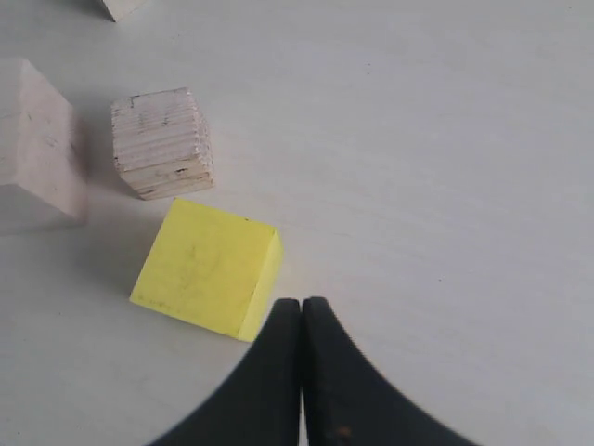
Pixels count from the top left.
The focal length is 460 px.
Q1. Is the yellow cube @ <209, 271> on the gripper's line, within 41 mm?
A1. No

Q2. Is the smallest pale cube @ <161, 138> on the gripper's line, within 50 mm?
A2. No

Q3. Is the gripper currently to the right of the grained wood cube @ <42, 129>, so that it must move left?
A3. Yes

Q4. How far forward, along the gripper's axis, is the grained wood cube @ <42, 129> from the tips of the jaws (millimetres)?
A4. Around 156 mm to go.

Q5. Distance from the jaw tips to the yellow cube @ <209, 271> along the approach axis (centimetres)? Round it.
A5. 11 cm forward.

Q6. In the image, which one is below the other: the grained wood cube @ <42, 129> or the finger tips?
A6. In the image, the finger tips are below the grained wood cube @ <42, 129>.

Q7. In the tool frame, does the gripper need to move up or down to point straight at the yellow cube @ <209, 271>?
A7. For pointing at the yellow cube @ <209, 271>, the required vertical shift in gripper coordinates is down.

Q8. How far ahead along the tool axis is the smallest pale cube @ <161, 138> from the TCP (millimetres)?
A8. Approximately 170 mm.

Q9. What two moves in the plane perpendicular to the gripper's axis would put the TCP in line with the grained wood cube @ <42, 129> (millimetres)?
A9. Move the gripper 141 mm left and 23 mm up.

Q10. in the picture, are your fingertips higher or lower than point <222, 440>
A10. The fingertips are higher in the picture.

